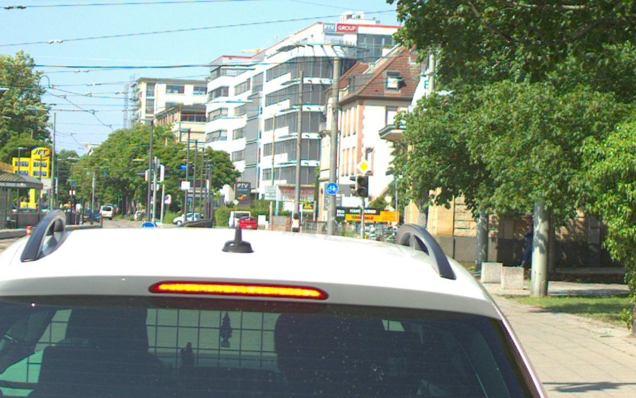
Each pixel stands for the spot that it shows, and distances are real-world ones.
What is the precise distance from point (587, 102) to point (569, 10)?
8.96 m

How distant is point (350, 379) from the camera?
3.91 m

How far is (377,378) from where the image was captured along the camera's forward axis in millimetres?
3727

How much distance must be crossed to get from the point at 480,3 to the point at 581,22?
2041mm

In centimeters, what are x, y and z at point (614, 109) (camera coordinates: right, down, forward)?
(567, -171, 3815)

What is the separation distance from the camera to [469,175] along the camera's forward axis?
52.2m

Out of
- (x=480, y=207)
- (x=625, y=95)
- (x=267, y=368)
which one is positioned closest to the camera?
(x=267, y=368)

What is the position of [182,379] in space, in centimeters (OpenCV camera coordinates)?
(-26, 34, 376)

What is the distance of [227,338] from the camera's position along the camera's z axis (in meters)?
3.91

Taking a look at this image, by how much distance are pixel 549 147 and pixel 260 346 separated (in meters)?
36.6

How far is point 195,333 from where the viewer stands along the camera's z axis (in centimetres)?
392

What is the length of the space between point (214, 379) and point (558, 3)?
88.4ft

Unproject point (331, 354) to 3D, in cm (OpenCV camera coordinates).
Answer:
(3, 30, 384)

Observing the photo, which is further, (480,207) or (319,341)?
(480,207)

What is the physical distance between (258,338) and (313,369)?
0.20m

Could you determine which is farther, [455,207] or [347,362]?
[455,207]

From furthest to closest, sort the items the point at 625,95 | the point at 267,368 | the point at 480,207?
the point at 480,207 → the point at 625,95 → the point at 267,368

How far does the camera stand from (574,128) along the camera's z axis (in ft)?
128

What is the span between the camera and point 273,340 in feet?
12.6

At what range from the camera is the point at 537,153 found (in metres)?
40.2

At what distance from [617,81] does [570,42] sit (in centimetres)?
529

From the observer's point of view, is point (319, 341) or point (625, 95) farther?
point (625, 95)

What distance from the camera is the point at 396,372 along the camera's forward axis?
154 inches
